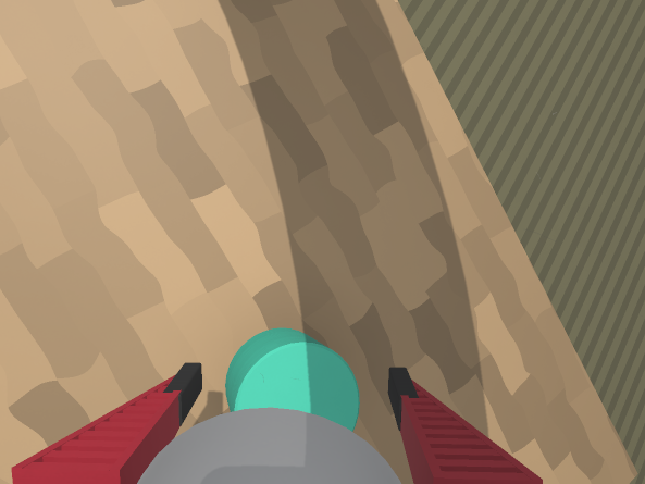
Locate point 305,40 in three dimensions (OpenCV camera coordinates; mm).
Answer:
(-9, -107, 225)

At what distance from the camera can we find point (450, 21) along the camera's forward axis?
255 millimetres

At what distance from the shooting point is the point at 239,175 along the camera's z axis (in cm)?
21.1

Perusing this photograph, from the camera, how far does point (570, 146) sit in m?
0.279

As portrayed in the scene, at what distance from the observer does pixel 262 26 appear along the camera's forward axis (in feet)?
0.717

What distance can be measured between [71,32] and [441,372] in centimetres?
25.2

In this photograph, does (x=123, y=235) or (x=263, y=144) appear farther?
(x=263, y=144)

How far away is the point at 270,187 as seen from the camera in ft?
0.708

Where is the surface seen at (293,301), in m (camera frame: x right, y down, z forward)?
(-0.015, 0.031, 0.217)

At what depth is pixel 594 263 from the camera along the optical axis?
0.919ft

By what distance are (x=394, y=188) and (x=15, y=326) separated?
7.52 inches

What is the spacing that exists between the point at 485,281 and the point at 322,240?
4.10 inches

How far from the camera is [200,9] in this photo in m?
0.209

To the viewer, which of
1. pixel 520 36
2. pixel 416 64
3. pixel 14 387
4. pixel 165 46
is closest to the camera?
pixel 14 387

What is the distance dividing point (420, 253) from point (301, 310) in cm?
7.5

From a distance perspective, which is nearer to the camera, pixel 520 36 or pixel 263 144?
pixel 263 144

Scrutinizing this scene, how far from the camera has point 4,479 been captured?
0.579 feet
